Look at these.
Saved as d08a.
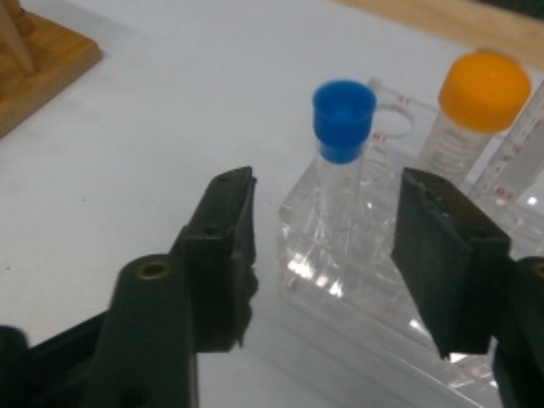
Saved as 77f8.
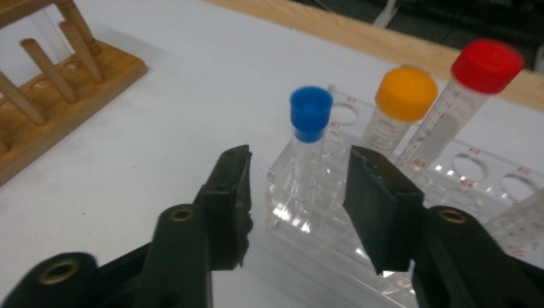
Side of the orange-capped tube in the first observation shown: right.
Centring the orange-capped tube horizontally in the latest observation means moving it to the left.
